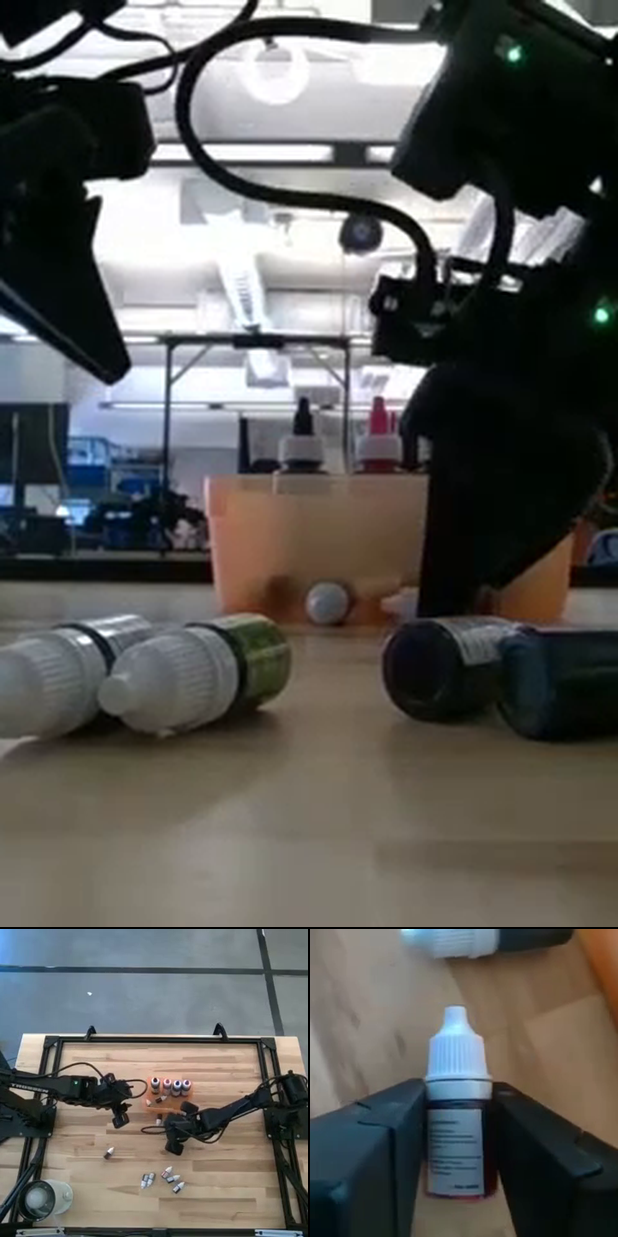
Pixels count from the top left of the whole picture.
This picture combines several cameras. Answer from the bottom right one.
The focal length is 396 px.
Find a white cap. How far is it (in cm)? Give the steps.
Position in the image: (455, 1053)
Edges: (430, 1053), (484, 1051)
Span in the image = sqrt((484 - 430)^2 + (1053 - 1051)^2) = 54 px
Physical span ≈ 1.4 cm
Distance = focal length * physical span / span in the image = 396 * 1.4 / 54 = 10.3 cm
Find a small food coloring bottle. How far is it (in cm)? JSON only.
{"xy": [455, 1129], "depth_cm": 9.1}
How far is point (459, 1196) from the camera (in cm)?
8.9
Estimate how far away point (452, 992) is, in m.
0.115
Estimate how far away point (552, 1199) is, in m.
0.066
